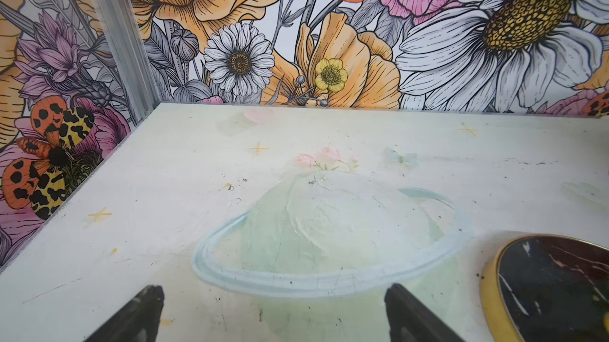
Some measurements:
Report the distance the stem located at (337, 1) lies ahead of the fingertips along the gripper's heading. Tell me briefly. 14.6 in along the approach axis.
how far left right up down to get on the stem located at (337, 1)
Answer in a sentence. 4.1 in to the right and 5.3 in up should do it.
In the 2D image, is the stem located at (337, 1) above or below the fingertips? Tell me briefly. The stem located at (337, 1) appears above the fingertips in the 2D image.
